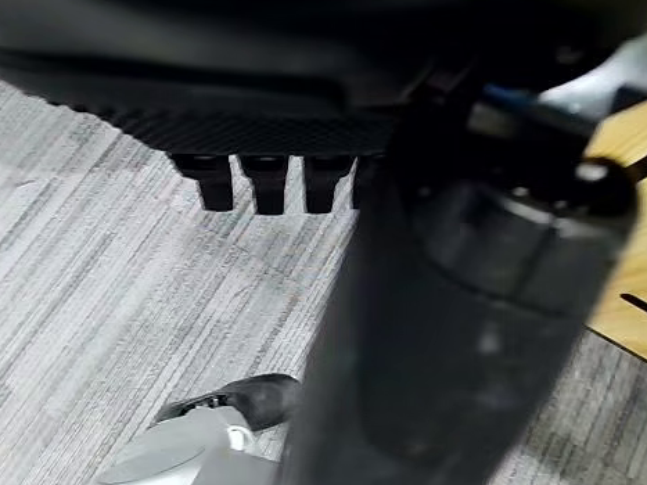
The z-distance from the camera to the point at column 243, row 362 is 0.589 metres.
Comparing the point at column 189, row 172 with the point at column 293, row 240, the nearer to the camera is the point at column 189, row 172.
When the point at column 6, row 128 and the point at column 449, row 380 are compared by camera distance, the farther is the point at column 6, row 128.
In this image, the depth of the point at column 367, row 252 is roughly 0.067 metres.
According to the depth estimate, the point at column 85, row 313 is 0.594 metres from the camera.
